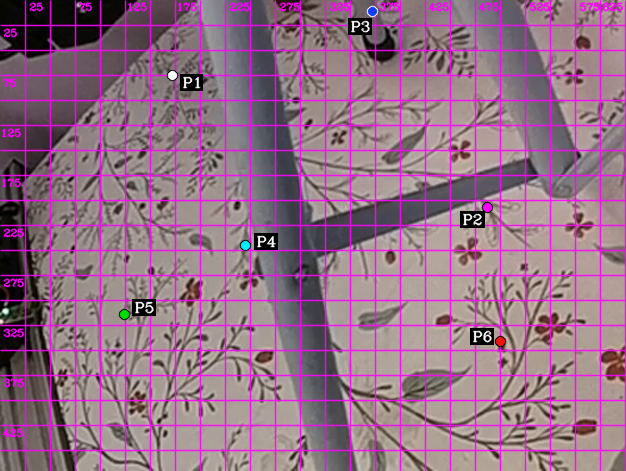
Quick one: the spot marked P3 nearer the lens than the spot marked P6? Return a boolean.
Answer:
false
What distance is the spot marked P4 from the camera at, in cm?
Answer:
about 37.2 centimetres
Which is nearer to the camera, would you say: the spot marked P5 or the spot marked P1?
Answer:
the spot marked P5
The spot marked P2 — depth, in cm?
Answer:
about 29.0 centimetres
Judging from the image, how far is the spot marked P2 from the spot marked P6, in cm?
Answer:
about 7.1 centimetres
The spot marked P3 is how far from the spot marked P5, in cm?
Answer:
about 25.8 centimetres
